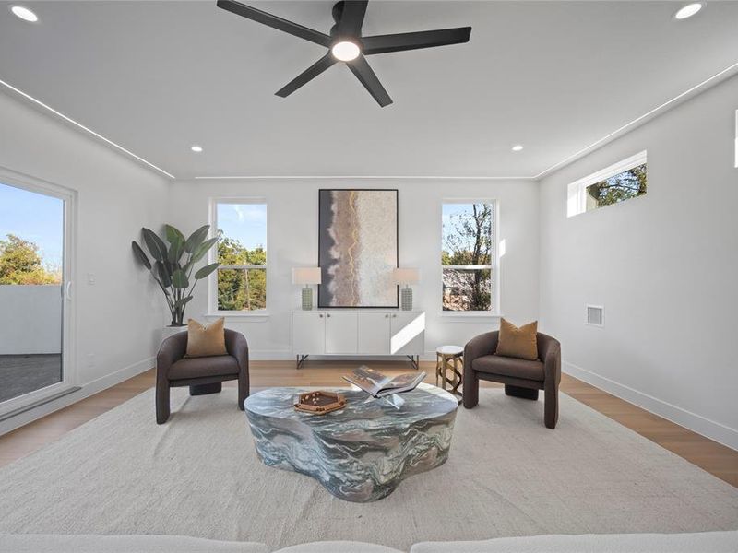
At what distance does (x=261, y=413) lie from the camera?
2193 mm

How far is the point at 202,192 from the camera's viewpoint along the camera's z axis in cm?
519

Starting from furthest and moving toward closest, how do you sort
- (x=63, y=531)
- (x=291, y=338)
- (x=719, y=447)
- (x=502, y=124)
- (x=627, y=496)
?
(x=291, y=338)
(x=502, y=124)
(x=719, y=447)
(x=627, y=496)
(x=63, y=531)

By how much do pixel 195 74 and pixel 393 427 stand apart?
274 cm

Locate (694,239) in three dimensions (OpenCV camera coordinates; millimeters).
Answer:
(2641, -304, 3012)

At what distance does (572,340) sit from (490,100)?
3.14m

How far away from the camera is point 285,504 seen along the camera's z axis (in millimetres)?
1908

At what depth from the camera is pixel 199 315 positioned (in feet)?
17.0

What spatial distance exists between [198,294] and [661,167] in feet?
18.4

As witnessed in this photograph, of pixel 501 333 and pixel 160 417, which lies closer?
pixel 160 417

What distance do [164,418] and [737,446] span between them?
4335mm

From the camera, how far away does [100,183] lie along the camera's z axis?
3826mm

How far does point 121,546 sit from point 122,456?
198 cm

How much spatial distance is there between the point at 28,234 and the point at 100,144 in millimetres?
1294

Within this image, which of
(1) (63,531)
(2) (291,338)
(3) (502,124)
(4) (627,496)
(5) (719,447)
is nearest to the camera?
(1) (63,531)

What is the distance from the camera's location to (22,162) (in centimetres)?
294

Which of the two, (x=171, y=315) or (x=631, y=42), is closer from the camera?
(x=631, y=42)

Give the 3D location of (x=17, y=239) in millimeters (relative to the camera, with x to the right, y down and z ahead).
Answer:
(-3034, -321, 2966)

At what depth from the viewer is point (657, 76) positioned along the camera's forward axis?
2.69m

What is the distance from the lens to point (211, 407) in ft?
10.7

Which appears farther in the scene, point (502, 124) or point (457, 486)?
point (502, 124)

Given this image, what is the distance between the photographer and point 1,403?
2771mm

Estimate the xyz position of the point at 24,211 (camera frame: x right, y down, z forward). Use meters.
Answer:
(-3.05, -0.57, 3.05)
